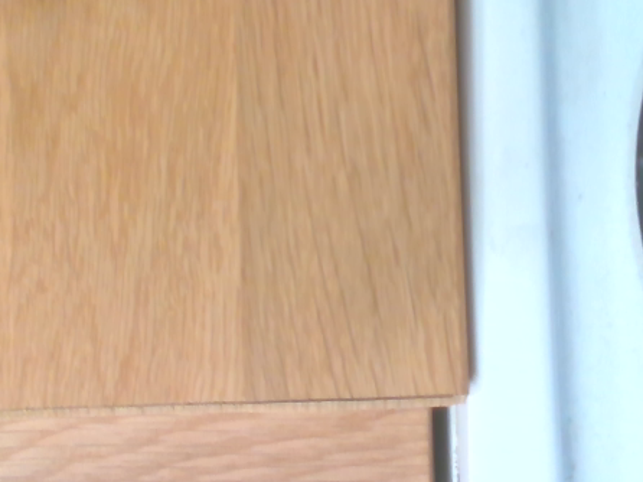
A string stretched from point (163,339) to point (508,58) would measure 0.143 metres.
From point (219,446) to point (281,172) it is 0.094 metres.
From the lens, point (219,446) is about 0.293 metres away.
